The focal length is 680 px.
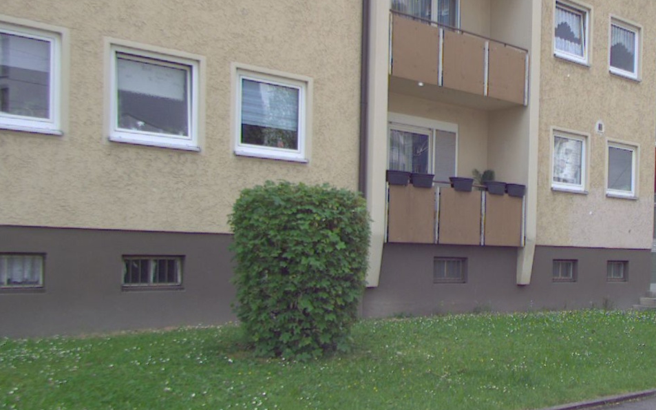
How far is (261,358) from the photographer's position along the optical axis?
7.03m

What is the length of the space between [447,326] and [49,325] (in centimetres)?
520

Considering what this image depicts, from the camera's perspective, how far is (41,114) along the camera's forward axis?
370 inches

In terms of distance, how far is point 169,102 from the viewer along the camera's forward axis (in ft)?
39.0

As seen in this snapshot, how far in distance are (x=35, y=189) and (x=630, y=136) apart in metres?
12.4

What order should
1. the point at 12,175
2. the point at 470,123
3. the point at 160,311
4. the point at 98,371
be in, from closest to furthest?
1. the point at 98,371
2. the point at 12,175
3. the point at 160,311
4. the point at 470,123

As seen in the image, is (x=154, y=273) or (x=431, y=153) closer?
(x=154, y=273)

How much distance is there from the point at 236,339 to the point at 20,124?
378cm

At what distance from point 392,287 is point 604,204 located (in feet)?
20.1

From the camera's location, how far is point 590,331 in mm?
9903

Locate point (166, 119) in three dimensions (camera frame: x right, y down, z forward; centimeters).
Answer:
(-223, -113, 1029)

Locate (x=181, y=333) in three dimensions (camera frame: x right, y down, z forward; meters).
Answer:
(-1.77, 1.53, 8.73)

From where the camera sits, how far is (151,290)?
9.90 m

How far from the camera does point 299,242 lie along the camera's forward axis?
23.6 feet

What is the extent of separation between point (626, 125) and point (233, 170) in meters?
9.71

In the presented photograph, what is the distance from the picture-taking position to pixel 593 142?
1475 cm

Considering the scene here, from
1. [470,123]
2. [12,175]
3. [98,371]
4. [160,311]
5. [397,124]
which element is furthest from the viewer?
[470,123]

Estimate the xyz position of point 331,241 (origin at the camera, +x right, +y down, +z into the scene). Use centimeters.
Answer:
(5, 38, 733)

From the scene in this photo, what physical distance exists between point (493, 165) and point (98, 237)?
26.6 ft

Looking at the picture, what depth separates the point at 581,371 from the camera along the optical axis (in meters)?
7.15

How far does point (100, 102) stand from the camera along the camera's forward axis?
31.9ft

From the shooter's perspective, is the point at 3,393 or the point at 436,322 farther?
the point at 436,322

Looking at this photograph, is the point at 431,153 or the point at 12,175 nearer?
the point at 12,175
